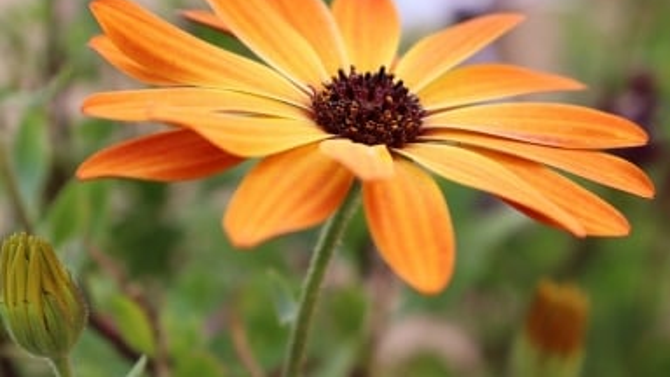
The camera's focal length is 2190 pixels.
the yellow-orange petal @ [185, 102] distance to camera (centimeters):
25.5
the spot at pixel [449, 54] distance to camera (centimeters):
29.0
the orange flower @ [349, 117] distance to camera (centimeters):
27.8
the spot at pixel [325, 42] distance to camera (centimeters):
28.9
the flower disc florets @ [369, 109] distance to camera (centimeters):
27.0
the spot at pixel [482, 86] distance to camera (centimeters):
28.8
